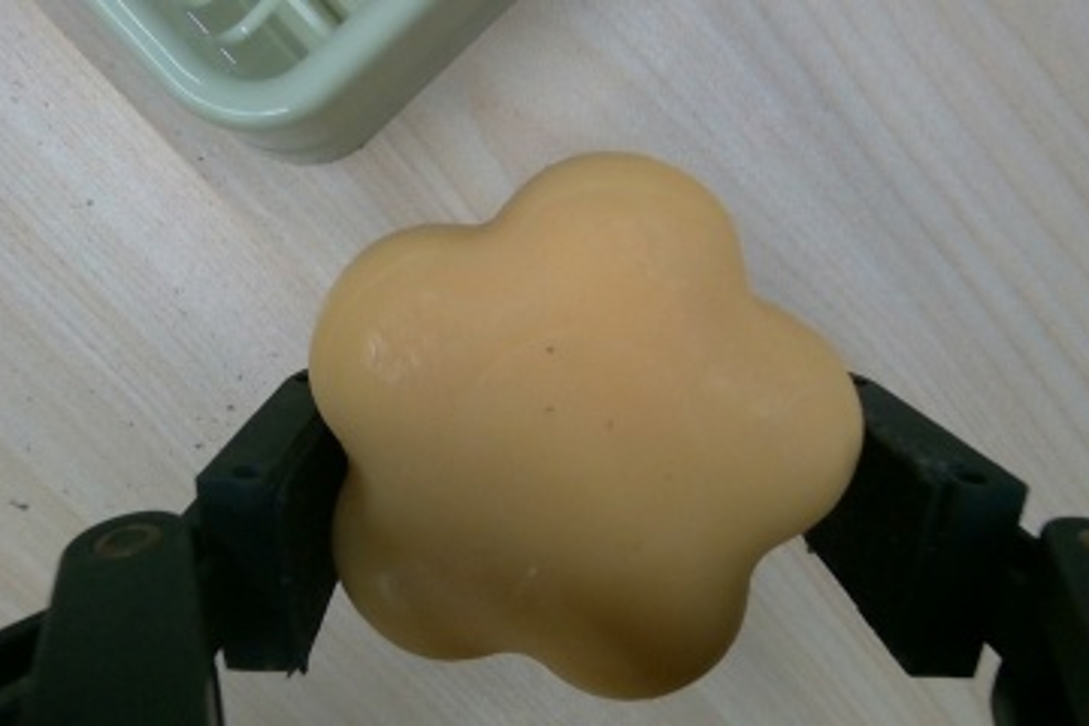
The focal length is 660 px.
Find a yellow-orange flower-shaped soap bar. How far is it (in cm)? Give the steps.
Position in the image: (591, 415)
Opposite edges: (406, 235), (724, 647)
Size in the image = sqrt((724 - 406)^2 + (647 - 235)^2) = 520 px
Actual size: about 5.9 cm
Distance from the camera = focal length * actual size / size in the image = 660 * 5.9 / 520 = 7.5 cm
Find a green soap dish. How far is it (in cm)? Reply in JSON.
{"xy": [297, 71], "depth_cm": 11.3}
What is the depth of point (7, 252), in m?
0.146
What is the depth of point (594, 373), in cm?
6.8
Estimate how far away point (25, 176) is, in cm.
14.3
